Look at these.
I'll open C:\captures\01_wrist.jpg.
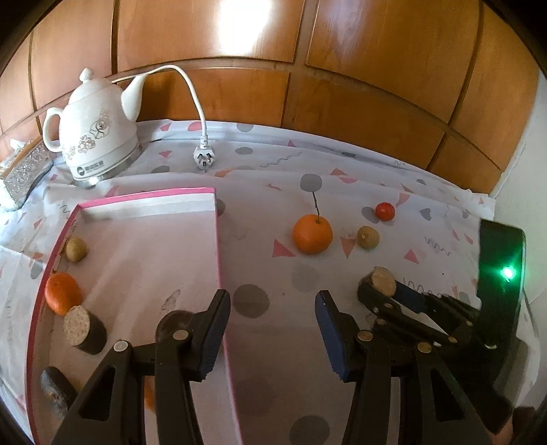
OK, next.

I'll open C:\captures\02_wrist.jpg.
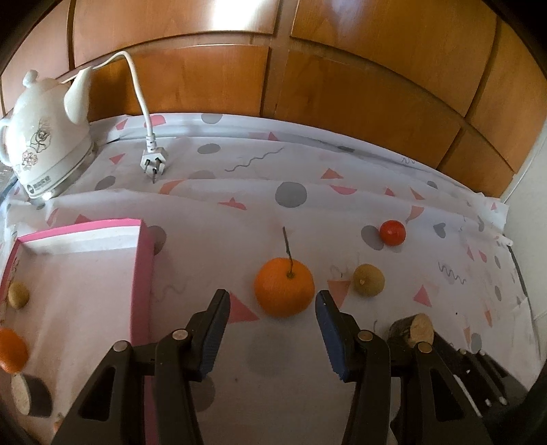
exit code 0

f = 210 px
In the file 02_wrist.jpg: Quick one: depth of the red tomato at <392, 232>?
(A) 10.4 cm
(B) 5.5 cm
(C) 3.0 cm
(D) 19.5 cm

D

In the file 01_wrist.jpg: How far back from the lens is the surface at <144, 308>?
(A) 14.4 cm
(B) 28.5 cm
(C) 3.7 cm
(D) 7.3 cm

A

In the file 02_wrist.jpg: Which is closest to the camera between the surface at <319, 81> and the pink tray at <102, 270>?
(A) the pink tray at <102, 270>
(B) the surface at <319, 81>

A

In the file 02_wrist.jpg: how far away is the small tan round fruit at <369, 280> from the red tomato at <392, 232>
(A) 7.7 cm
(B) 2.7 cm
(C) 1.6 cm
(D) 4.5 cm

A

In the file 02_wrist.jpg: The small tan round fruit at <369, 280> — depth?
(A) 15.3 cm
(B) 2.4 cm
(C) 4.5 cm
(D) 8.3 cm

A

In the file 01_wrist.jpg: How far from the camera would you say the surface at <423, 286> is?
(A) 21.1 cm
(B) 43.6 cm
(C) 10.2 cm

A

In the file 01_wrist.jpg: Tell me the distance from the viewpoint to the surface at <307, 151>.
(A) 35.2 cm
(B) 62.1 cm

A

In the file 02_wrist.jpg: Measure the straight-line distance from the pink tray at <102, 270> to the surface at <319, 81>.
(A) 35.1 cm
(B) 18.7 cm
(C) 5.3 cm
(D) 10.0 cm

A

